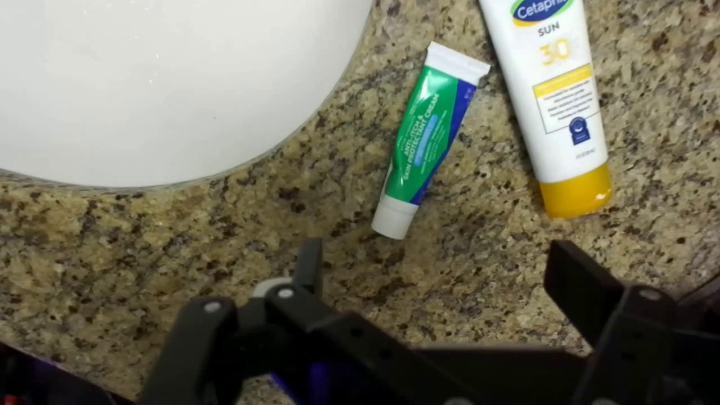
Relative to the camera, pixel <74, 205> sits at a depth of 25cm.
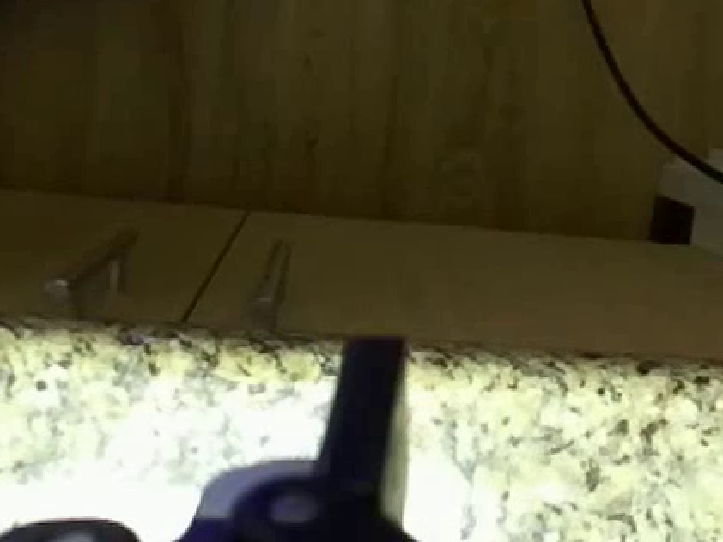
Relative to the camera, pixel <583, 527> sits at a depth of 50cm.
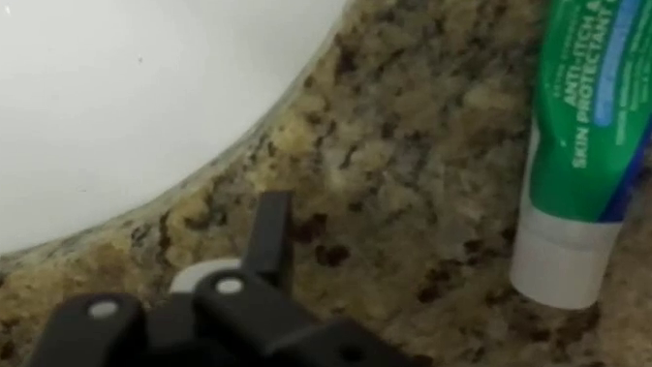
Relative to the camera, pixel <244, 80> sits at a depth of 18cm.
